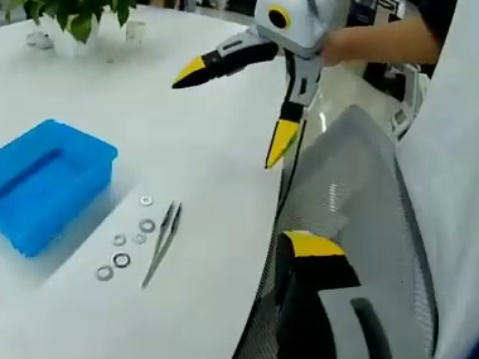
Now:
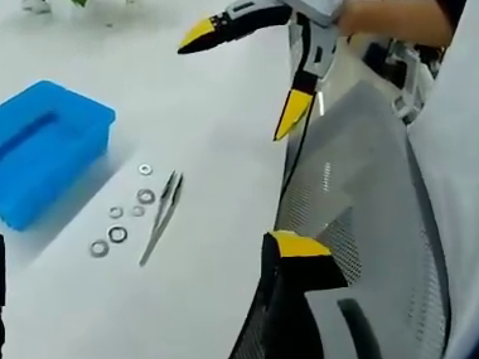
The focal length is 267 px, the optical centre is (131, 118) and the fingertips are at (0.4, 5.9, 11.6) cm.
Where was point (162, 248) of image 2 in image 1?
[162, 272]
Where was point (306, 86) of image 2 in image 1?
[293, 115]
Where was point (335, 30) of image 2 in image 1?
[319, 61]
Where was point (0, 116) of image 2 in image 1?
[11, 152]
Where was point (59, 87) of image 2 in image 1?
[65, 125]
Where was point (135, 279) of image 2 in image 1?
[137, 301]
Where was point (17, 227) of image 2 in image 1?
[28, 254]
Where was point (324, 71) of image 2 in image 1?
[309, 99]
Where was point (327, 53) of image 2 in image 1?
[311, 83]
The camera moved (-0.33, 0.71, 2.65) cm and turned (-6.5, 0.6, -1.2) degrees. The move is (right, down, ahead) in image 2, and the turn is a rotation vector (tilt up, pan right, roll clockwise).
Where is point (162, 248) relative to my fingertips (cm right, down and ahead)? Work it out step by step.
Same point in image 1: (162, 272)
Lens distortion: too large to triangulate
Depth by eye ~ 23.3 cm
Right of the camera ~ 2.9 cm
Down from the camera ~ 12.5 cm
Offset = (right, down, depth) - fingertips = (2.9, 12.5, 23.3) - (0.4, 5.9, 11.6) = (2.5, 6.6, 11.7) cm
Would closing now pinch that exact spot? no
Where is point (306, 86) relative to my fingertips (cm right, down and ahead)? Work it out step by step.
Same point in image 1: (293, 115)
Lens distortion: too large to triangulate
Depth by eye ~ 22.1 cm
Right of the camera ~ 17.2 cm
Down from the camera ~ -3.1 cm
Offset = (right, down, depth) - fingertips = (17.2, -3.1, 22.1) - (0.4, 5.9, 11.6) = (16.8, -9.0, 10.5) cm
Would closing now pinch that exact spot? no
